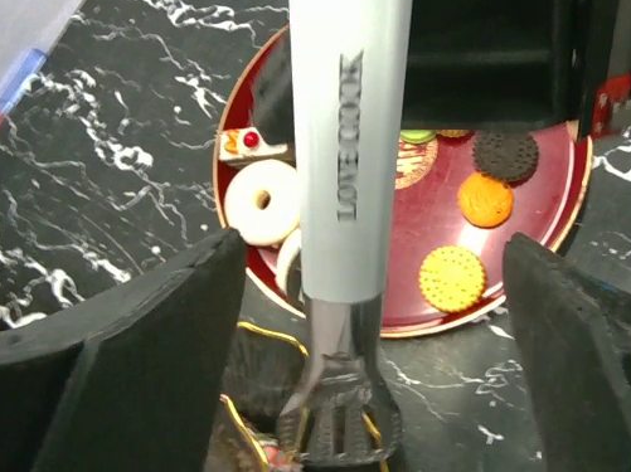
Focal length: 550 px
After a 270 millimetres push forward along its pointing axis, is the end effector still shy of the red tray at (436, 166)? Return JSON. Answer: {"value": false}
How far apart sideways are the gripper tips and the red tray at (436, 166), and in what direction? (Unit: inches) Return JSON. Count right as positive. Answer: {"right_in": 1.8}
